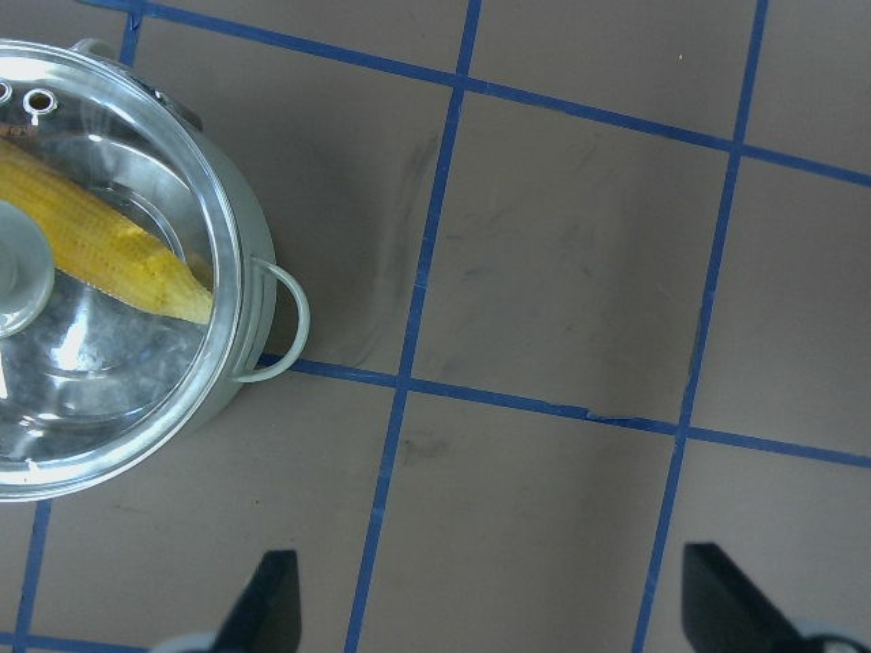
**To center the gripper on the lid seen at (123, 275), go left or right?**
left

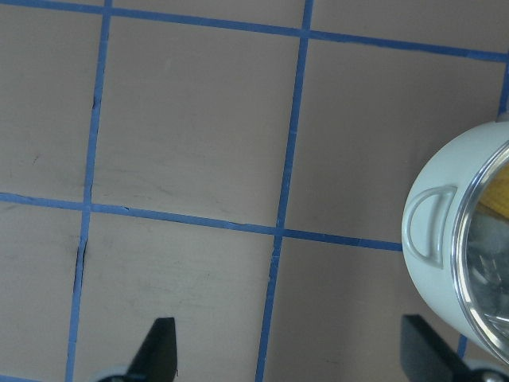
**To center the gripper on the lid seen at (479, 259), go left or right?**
right

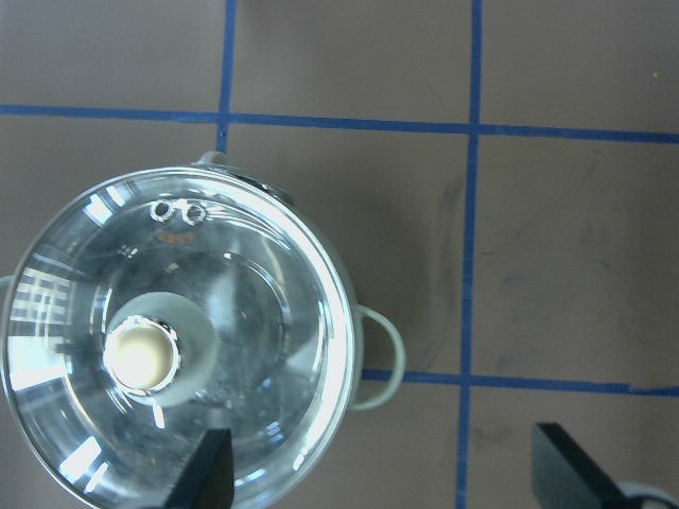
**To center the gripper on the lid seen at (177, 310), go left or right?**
left

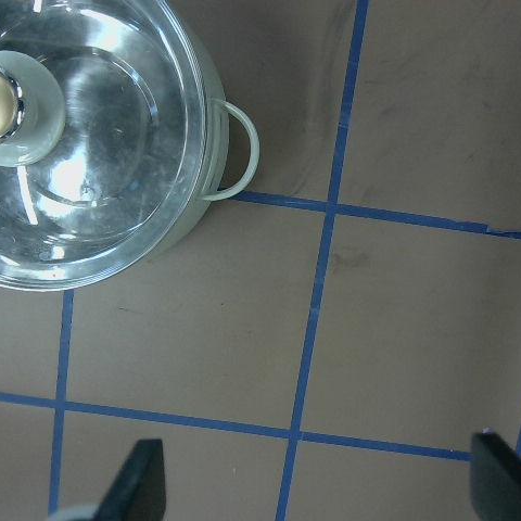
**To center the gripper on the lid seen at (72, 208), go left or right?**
left

